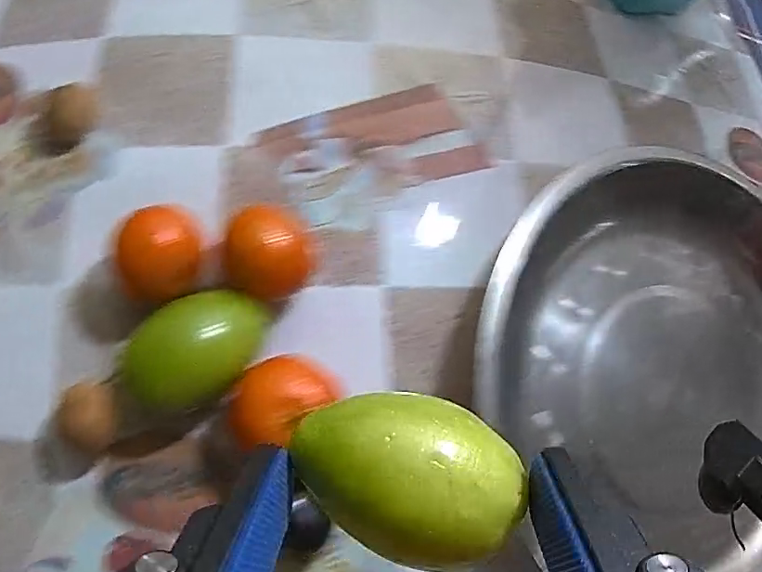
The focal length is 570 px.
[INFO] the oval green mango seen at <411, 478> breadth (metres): 0.05
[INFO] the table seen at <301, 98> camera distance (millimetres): 242
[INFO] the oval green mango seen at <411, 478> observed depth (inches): 4
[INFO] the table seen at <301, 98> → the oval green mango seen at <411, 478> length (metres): 0.19
